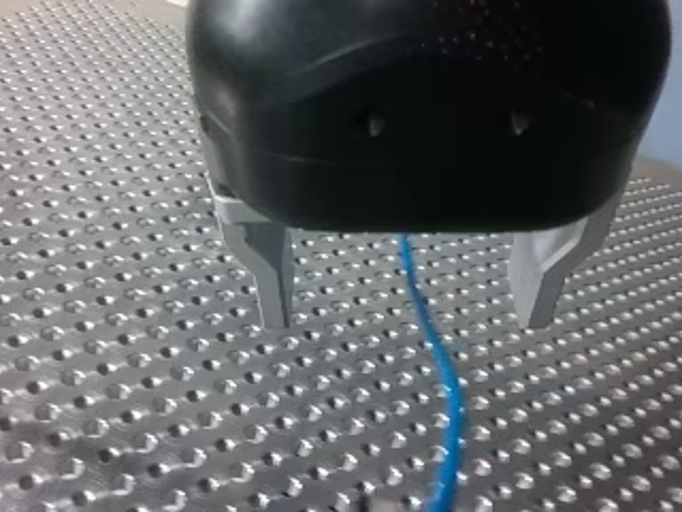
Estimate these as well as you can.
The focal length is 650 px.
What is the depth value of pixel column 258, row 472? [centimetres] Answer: about 26.3 centimetres
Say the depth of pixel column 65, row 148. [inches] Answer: about 16.6 inches
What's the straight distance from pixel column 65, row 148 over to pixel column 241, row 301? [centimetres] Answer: about 17.3 centimetres
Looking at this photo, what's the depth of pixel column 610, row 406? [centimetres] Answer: about 34.8 centimetres
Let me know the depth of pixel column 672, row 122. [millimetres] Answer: about 914 millimetres
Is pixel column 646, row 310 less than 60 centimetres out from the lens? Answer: yes
